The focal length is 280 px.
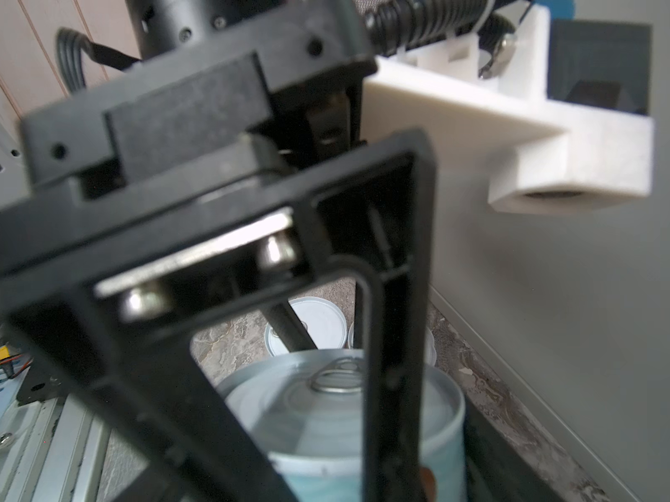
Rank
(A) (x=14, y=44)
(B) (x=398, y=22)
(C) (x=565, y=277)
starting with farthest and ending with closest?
(A) (x=14, y=44)
(C) (x=565, y=277)
(B) (x=398, y=22)

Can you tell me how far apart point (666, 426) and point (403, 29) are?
253 millimetres

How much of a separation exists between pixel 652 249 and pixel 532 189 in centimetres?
14.2

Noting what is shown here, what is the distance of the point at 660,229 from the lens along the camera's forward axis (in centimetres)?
15.0

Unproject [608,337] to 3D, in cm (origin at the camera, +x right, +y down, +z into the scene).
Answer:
(17.8, 5.3, 18.6)

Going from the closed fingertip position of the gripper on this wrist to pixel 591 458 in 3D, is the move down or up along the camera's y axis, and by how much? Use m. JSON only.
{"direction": "down", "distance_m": 0.097}

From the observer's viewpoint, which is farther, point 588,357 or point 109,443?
point 109,443

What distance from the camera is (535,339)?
235 mm

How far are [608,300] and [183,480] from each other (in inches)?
9.43

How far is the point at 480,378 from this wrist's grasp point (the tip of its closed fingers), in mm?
247

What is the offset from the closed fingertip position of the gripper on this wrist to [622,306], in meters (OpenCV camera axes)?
(0.178, -0.017, 0.079)

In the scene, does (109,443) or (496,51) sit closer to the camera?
(496,51)

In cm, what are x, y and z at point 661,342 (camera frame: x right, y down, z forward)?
(18.5, 4.8, 16.2)

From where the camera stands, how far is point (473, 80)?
0.292 feet

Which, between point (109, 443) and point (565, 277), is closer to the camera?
point (565, 277)

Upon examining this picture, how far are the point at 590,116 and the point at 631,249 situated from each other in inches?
5.58

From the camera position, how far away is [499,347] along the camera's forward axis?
27.4cm

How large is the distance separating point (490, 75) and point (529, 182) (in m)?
0.04

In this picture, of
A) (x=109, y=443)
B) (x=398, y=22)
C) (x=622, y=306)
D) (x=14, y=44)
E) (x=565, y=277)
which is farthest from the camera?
(x=14, y=44)

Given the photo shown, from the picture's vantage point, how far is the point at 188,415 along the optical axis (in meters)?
0.05

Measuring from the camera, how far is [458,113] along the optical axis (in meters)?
0.07

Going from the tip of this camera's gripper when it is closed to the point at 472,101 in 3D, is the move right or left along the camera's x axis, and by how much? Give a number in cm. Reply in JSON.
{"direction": "right", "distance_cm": 3.7}

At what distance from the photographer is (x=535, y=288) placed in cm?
22.3

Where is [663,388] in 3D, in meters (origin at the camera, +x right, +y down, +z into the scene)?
(0.190, 0.074, 0.167)

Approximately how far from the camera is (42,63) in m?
0.44

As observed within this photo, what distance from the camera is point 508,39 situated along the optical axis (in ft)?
0.27

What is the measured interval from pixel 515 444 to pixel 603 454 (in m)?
0.21
